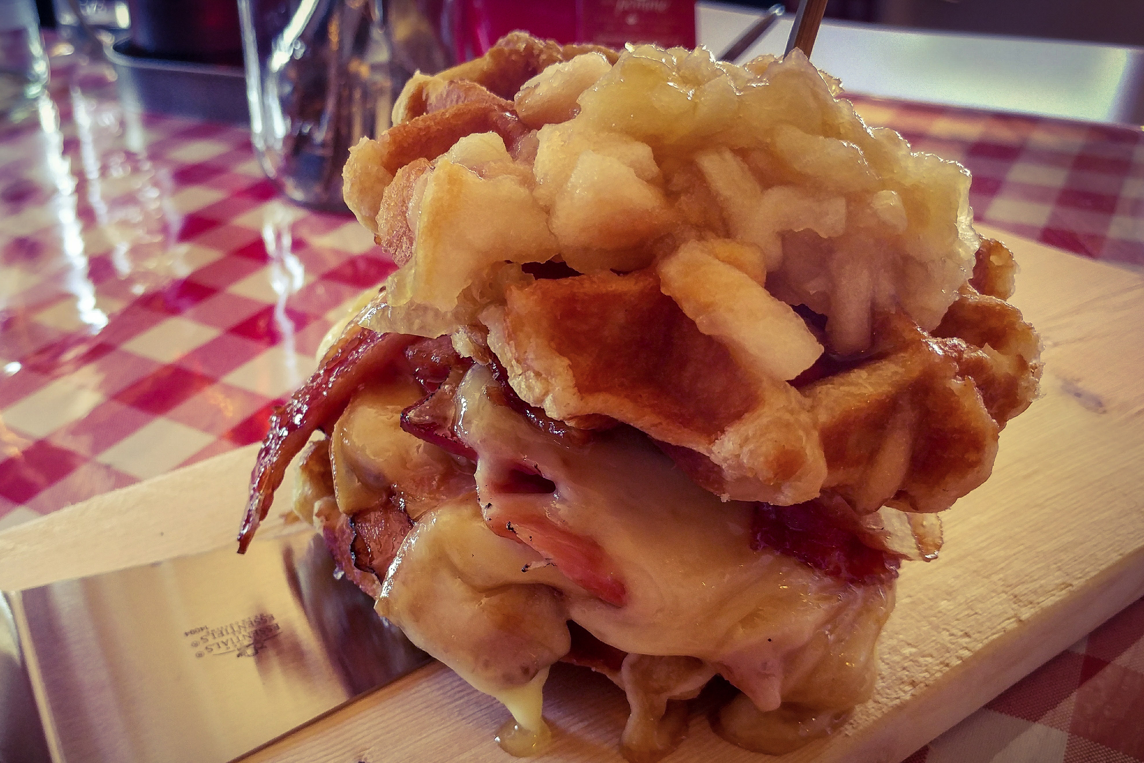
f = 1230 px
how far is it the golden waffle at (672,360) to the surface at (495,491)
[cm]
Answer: Straight line: 4.3 centimeters.
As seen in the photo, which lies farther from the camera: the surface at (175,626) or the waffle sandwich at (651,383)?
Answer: The farther one is the surface at (175,626).
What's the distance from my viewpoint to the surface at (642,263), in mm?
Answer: 211 millimeters.
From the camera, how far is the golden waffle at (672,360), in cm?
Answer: 20.5 centimeters, roughly.
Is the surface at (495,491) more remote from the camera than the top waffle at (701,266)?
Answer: Yes.
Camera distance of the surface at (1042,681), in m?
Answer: Looks like 0.268 meters.
